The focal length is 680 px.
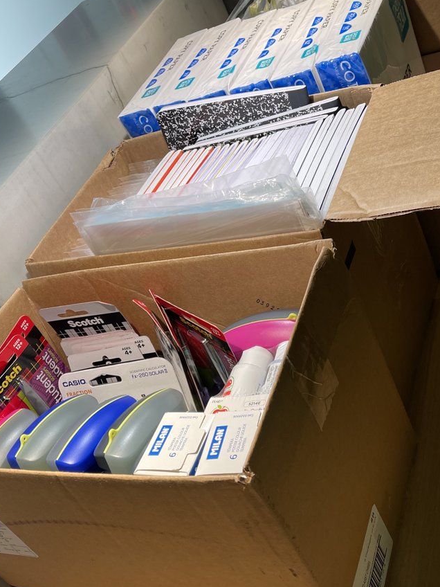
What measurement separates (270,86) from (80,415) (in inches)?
25.1

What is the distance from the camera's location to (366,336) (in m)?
0.85

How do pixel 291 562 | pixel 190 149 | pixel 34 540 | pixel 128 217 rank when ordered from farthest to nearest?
pixel 190 149 > pixel 128 217 > pixel 34 540 > pixel 291 562

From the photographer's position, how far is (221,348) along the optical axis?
888mm

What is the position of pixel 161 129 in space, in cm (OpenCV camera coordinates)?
(-11, -31, 129)

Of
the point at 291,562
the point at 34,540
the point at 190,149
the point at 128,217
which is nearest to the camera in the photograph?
the point at 291,562

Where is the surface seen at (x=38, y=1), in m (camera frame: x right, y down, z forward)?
(-0.55, -0.88, 2.10)

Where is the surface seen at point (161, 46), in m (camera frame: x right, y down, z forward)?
(-0.14, -0.58, 1.61)

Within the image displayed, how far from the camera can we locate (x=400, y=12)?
1.30 metres

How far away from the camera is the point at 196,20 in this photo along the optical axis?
179 centimetres

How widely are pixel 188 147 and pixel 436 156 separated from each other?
1.86 feet

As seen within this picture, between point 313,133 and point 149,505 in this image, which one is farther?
point 313,133

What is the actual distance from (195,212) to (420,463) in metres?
0.48

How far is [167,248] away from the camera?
38.2 inches

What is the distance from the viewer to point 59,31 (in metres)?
1.80

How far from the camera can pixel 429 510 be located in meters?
0.91

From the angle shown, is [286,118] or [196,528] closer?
[196,528]

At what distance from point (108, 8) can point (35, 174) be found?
81 centimetres

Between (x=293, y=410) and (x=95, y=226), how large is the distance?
19.6 inches

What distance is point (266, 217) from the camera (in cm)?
89

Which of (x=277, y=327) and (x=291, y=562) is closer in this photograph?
(x=291, y=562)

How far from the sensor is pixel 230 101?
119 centimetres

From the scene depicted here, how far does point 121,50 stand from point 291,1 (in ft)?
1.31
